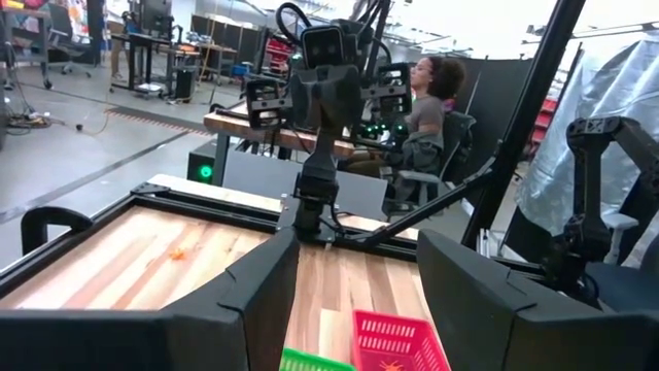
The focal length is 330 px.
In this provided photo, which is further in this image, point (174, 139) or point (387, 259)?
point (174, 139)

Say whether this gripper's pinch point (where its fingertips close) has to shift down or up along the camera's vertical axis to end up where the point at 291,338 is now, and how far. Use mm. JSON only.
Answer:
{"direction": "down", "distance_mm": 190}

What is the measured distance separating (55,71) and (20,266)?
6938mm

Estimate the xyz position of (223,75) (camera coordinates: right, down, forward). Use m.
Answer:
(-1.733, -1.809, 5.344)

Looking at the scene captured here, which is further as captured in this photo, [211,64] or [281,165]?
[211,64]

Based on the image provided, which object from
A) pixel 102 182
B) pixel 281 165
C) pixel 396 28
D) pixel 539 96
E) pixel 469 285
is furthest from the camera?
pixel 396 28

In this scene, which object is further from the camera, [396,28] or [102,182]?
[396,28]

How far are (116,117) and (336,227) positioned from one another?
459.1 cm

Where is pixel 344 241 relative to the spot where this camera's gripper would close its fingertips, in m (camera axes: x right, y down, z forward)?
(0.018, 0.097, 0.618)

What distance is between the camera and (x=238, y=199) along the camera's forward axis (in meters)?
0.820

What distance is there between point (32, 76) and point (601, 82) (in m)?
6.924

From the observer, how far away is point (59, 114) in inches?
150.60

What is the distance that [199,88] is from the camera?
18.184 ft

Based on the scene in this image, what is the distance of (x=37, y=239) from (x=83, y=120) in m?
4.228

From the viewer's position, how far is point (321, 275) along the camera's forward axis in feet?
2.031

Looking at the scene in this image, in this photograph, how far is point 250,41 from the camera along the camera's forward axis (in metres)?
5.148

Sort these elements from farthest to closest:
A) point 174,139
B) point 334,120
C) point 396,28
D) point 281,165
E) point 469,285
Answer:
1. point 396,28
2. point 174,139
3. point 281,165
4. point 334,120
5. point 469,285

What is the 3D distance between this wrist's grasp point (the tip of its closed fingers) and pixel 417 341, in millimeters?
423

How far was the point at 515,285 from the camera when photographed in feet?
0.221

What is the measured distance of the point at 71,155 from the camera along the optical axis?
2.955 m

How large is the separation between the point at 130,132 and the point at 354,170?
3198 millimetres

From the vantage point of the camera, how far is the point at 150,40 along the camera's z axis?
16.298 feet

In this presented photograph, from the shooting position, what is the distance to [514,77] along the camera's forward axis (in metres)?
3.340

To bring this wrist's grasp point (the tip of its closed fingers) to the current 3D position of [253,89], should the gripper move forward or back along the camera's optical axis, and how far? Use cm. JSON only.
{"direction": "forward", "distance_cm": 28.3}

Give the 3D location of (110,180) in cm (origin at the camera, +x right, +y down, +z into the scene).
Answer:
(-178.0, -6.0, 266.2)

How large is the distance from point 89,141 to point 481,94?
4.244 metres

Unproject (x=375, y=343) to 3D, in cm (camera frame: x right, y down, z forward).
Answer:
(6.1, 21.8, 46.6)
